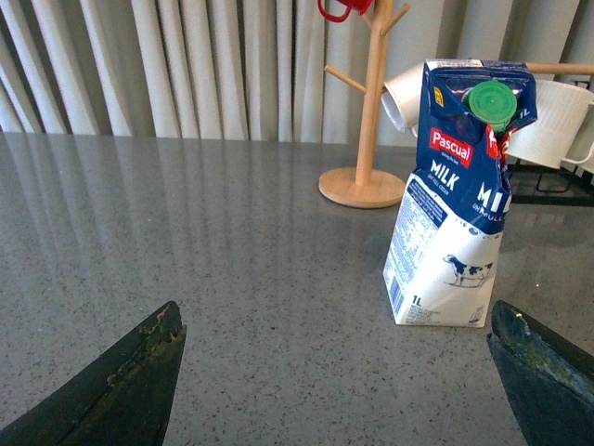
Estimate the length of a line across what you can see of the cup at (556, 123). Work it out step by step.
Real size ≈ 9.7 cm
Opposite edges: (546, 165), (567, 84)
Size in the image = √((567 − 546)² + (165 − 84)²) = 84 px
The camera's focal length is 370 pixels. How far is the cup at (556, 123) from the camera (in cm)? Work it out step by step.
Depth = focal length × real size ÷ size in the image = 370 × 9.7 ÷ 84 = 42.7 cm
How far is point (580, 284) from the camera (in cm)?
36.8
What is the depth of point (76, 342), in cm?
27.5
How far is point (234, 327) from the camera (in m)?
0.296
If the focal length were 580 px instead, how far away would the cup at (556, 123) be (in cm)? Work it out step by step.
Depth = focal length × real size ÷ size in the image = 580 × 9.7 ÷ 84 = 67.0 cm
